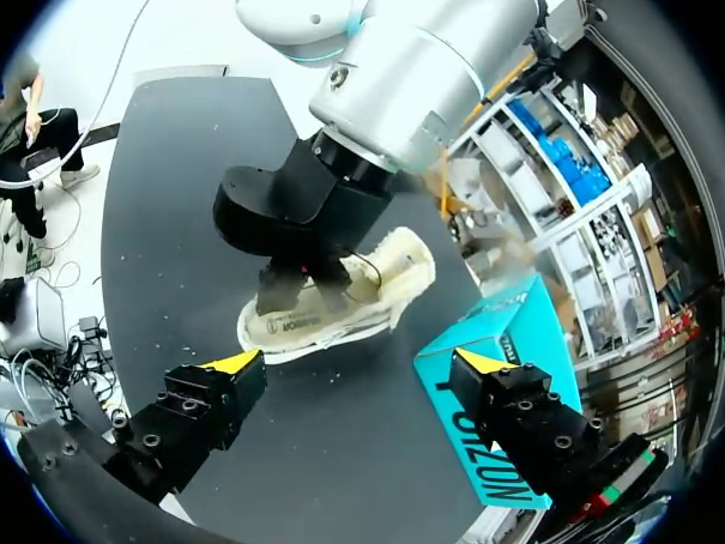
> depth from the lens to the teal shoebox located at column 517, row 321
About 487 millimetres
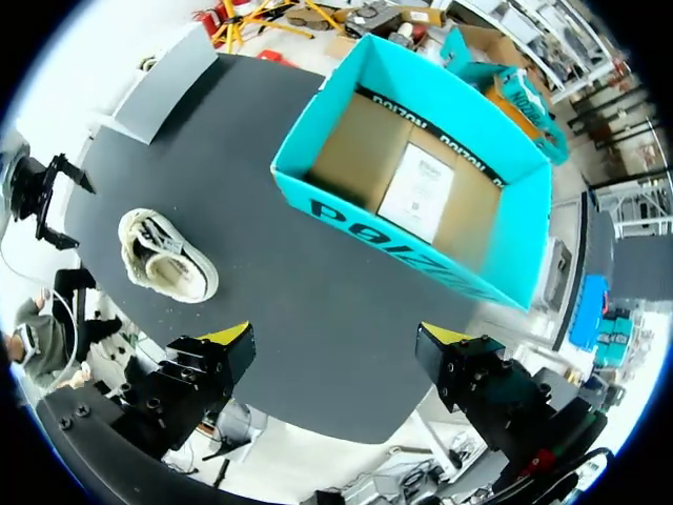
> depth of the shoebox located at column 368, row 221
About 229 millimetres
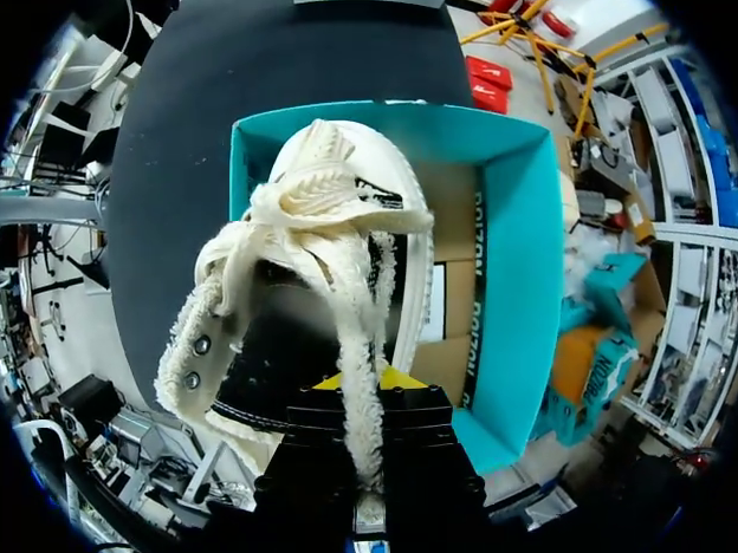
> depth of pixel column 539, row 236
About 213 millimetres
